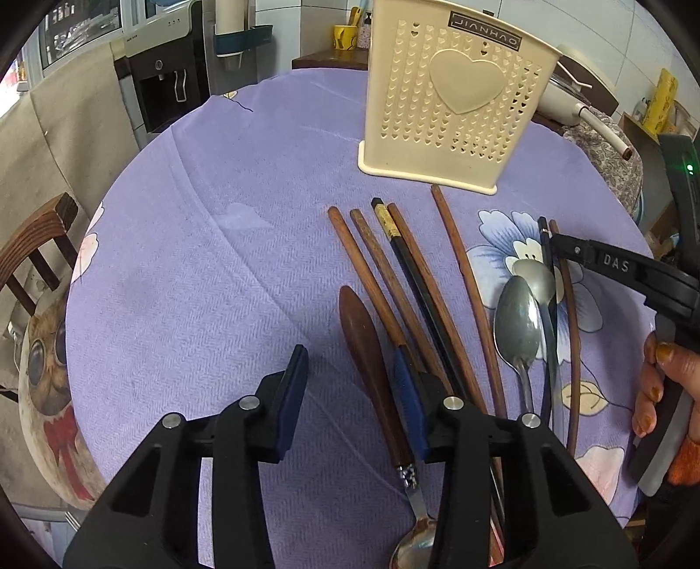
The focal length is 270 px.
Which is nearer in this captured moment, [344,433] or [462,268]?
[344,433]

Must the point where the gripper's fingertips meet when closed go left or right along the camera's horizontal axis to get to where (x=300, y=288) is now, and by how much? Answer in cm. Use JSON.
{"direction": "left", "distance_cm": 2.8}

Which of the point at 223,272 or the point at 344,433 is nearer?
the point at 344,433

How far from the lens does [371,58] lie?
135 mm

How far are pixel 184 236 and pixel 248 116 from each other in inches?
8.16

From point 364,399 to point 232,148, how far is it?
256mm

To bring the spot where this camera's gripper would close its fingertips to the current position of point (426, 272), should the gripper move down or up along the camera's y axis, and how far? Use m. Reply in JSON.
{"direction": "up", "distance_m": 0.041}

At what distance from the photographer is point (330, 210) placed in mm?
182

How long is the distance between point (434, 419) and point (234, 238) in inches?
6.20

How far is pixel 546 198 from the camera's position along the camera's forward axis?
228 millimetres

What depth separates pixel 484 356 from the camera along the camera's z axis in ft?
0.44

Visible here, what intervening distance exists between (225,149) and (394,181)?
0.17 m

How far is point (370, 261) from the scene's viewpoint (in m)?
0.16

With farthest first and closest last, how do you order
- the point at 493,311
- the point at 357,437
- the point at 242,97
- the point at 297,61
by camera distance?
the point at 297,61, the point at 242,97, the point at 493,311, the point at 357,437

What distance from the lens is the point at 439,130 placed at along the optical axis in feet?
0.58

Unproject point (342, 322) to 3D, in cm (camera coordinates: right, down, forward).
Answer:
(-0.4, 2.0, 13.4)

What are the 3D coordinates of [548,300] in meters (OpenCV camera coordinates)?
(0.140, 0.012, 0.151)

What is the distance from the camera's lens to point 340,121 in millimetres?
272

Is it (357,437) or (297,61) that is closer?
(357,437)

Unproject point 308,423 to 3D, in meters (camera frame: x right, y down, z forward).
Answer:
(-0.019, 0.064, 0.110)

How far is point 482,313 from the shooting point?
145 millimetres

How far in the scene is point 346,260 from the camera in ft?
0.53

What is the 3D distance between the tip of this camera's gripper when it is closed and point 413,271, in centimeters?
6.1

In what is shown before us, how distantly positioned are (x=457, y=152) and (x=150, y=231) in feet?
0.84

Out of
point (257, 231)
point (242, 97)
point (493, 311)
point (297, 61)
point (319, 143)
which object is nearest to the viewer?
point (493, 311)

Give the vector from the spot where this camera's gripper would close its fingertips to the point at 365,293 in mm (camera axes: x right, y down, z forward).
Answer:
(9, -29, 20)

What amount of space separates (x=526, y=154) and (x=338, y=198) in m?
0.29
